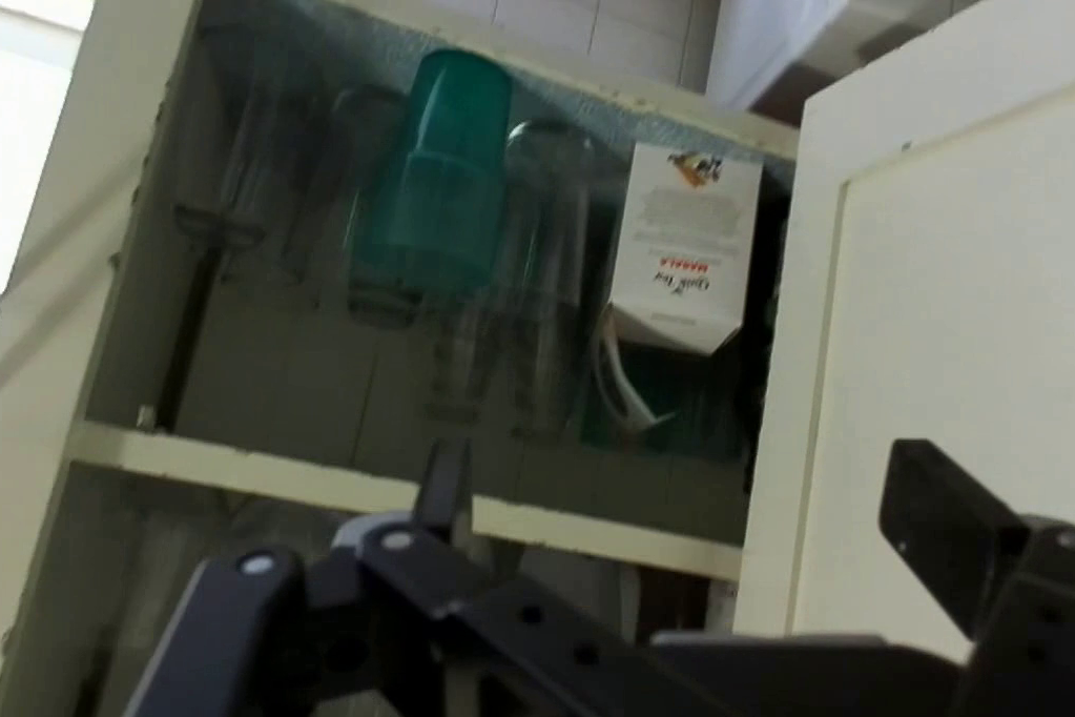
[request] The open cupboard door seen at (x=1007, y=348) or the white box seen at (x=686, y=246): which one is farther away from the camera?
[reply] the white box
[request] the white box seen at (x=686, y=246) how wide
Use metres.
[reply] 0.096 metres
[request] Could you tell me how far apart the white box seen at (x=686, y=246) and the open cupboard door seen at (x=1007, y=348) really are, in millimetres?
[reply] 241 millimetres
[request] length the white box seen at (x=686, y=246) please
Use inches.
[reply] 5.6 inches
